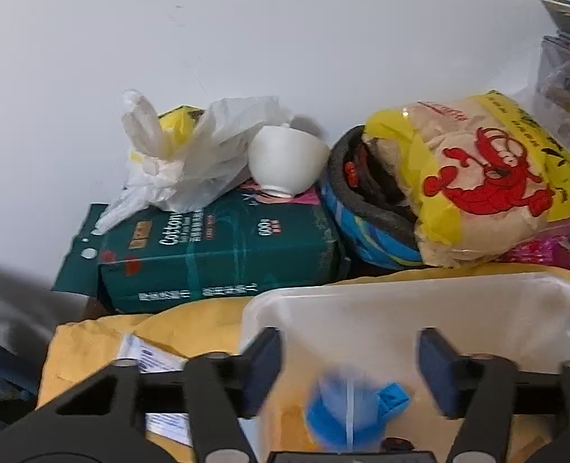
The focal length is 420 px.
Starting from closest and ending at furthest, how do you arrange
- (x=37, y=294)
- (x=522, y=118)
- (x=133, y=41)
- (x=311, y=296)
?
(x=311, y=296) → (x=522, y=118) → (x=133, y=41) → (x=37, y=294)

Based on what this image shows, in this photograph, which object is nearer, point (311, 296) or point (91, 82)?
point (311, 296)

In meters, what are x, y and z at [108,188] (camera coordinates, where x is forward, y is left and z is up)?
(0.566, 0.258, 0.062)

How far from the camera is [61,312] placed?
0.691 m

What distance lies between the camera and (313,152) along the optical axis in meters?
0.451

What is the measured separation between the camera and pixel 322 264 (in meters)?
0.426

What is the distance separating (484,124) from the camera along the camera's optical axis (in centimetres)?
38.8

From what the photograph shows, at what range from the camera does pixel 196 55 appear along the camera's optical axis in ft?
1.564

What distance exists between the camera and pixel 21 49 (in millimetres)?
448

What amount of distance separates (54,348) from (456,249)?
40.6cm

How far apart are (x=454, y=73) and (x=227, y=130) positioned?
0.318 m

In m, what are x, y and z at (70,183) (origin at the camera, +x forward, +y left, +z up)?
(0.557, 0.320, 0.071)

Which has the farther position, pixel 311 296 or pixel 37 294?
pixel 37 294

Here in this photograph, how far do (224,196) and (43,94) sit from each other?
30.3 cm

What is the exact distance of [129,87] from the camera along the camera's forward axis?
49.2cm

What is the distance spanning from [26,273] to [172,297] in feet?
1.334

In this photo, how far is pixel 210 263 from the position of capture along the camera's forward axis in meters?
0.414

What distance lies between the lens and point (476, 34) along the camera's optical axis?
47.3 cm

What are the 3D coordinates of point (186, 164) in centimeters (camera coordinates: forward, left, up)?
(39.4, 9.7, 6.4)

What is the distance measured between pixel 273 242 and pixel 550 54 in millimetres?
465

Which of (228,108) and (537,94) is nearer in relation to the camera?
(228,108)

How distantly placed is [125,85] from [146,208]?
165 mm

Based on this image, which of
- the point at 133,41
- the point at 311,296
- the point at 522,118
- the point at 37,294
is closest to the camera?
the point at 311,296
